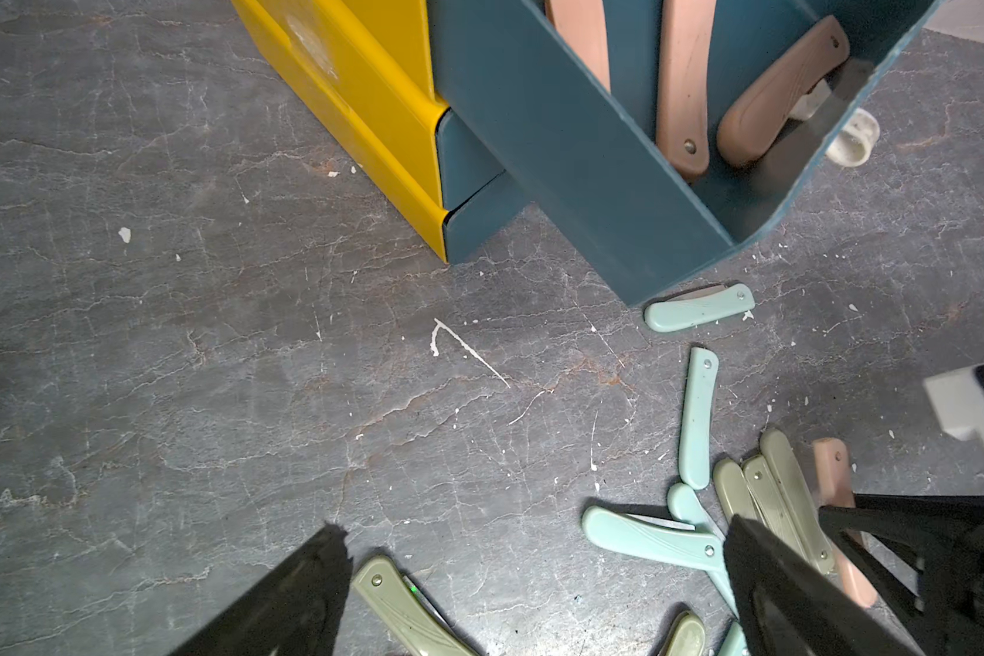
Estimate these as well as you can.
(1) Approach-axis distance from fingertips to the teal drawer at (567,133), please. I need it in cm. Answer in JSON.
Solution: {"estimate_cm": 5.6}
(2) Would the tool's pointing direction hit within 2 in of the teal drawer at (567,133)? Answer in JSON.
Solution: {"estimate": false}
